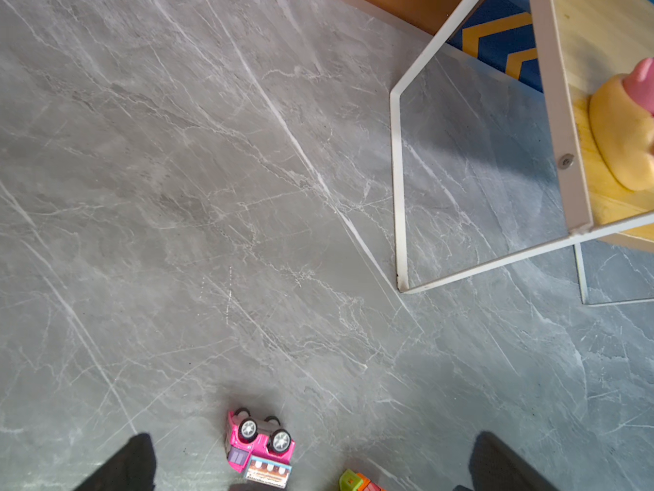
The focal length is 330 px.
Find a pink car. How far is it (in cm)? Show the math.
Pixel: (261, 446)
Edge pixels: (228, 439), (291, 455)
Size in pixels = sqrt((291 - 228)**2 + (455 - 439)**2) = 65 px
Actual size ~ 4.4 cm
Distance from the camera = focal length * actual size / size in pixels = 330 * 4.4 / 65 = 22.3 cm
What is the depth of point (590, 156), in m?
0.17
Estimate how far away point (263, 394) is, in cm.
24.1
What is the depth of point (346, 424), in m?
0.26
